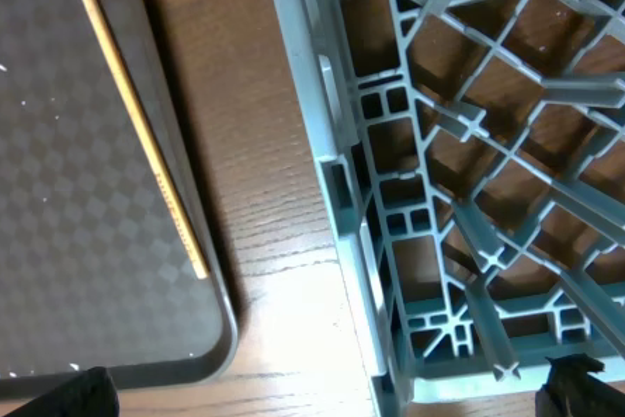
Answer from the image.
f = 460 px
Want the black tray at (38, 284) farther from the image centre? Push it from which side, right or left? Right.
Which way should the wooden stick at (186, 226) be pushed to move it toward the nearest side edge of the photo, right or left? Left.
